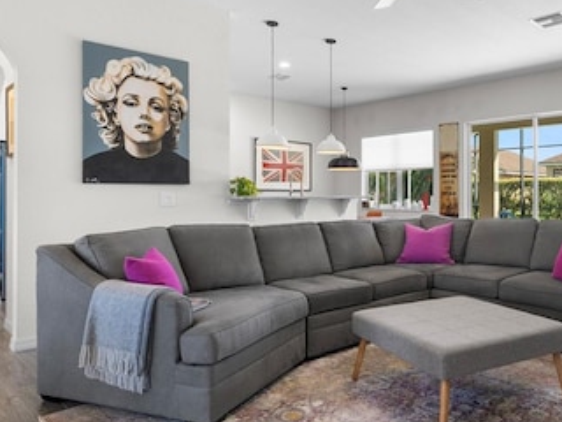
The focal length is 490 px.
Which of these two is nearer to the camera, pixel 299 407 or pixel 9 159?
pixel 299 407

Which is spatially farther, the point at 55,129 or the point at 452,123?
the point at 452,123

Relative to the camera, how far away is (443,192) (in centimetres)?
794

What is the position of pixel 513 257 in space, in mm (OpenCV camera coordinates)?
(2057, 415, 4043)

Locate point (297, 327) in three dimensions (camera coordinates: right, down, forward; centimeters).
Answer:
(13, 74, 319)

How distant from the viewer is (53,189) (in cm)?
411

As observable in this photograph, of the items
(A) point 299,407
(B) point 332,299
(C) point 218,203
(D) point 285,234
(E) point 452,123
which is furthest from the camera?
(E) point 452,123

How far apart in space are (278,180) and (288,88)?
1.75 m

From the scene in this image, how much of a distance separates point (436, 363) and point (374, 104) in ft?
25.0

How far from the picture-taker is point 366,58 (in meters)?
6.29

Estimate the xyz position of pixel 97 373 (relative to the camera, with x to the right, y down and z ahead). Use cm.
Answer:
(-86, 79, 266)

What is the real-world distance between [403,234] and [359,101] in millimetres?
5117

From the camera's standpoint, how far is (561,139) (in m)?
6.58

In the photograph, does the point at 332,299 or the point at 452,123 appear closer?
the point at 332,299

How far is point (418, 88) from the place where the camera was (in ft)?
26.0

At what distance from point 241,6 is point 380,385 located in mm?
3596

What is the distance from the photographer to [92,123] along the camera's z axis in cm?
423

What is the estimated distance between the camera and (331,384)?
2.90 meters

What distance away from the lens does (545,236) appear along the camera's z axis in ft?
12.7

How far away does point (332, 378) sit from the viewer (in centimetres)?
298

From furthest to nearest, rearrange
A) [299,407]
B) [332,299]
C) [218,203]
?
[218,203] → [332,299] → [299,407]

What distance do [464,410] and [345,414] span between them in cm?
61

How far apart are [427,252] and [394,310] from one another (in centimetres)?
165
